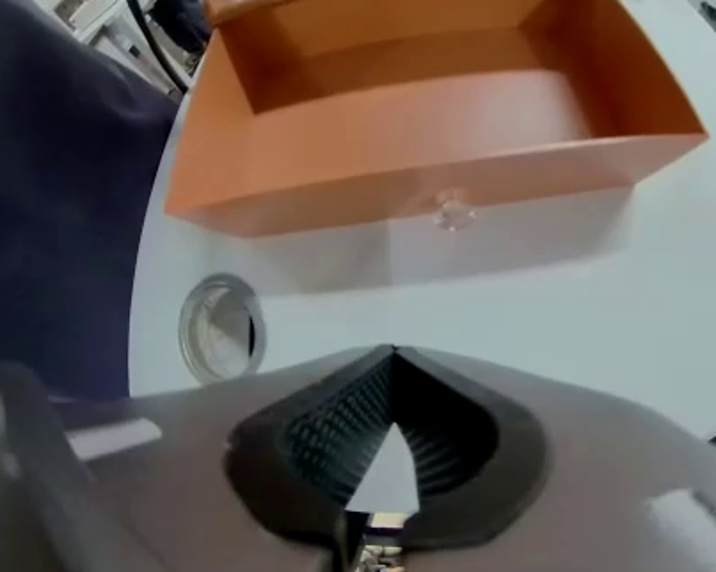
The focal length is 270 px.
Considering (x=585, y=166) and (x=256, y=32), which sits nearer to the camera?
(x=585, y=166)

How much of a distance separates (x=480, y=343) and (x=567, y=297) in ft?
0.169

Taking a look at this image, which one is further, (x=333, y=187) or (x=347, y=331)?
(x=347, y=331)

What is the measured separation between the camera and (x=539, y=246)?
11.8 centimetres

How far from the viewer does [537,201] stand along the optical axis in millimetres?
119

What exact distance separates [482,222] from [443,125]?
6.3 centimetres

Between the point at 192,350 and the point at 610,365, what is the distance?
0.814 ft

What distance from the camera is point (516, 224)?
122 mm

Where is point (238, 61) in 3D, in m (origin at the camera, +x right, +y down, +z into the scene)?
(-0.093, -0.151, 0.143)

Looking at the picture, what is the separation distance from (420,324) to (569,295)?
0.259 ft

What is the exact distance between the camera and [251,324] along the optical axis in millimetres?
163

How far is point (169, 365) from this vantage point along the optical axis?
18.2 cm

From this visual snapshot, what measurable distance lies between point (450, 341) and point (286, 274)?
97 millimetres

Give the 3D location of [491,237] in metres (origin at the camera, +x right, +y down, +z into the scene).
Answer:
(0.069, -0.023, 0.126)

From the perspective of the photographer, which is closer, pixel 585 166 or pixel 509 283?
pixel 585 166

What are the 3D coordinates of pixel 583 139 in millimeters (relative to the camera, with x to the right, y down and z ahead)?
(131, -80, 106)

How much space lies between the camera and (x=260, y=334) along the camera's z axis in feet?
0.526

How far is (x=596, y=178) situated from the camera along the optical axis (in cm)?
9.2

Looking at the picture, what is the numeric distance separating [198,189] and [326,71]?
0.119 meters

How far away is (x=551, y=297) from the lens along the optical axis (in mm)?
116

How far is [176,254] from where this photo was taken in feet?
0.608
